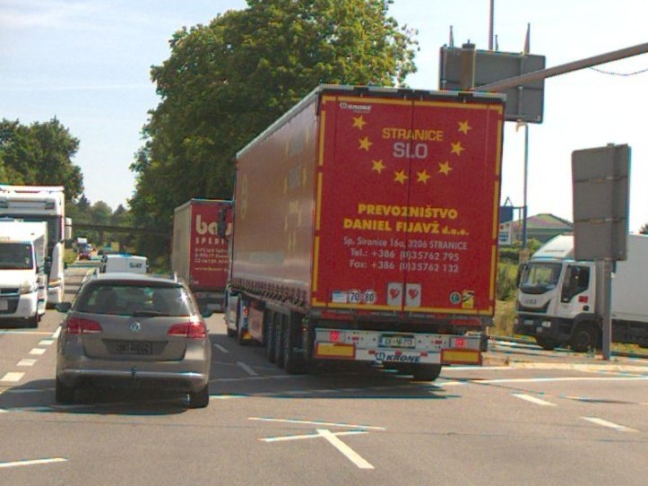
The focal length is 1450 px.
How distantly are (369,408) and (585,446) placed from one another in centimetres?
356

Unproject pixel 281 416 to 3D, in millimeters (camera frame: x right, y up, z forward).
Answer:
(-454, -1766, 15456)

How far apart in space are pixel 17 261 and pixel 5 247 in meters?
4.44

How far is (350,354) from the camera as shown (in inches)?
773

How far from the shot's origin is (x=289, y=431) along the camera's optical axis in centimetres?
1413

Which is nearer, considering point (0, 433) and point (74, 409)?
point (0, 433)

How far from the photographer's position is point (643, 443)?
14.8 meters

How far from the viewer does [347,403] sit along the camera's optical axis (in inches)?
692

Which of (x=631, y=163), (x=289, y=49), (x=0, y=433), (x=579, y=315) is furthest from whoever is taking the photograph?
(x=289, y=49)

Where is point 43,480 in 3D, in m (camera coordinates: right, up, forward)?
(-1.99, -1.61, 10.16)

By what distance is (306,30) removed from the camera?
77466mm

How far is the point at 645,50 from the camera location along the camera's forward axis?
26637mm

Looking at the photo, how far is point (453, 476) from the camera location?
11.5 meters

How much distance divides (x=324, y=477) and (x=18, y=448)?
9.19 feet

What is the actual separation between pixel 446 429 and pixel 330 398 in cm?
351

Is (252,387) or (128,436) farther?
(252,387)

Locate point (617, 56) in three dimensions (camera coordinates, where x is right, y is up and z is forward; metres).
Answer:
(5.34, 3.23, 27.27)

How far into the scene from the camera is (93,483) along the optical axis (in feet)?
33.2

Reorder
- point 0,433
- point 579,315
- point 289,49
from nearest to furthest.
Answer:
point 0,433 < point 579,315 < point 289,49

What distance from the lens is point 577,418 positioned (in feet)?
56.9

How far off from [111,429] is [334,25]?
66.3 metres

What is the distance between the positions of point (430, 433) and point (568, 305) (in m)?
30.6
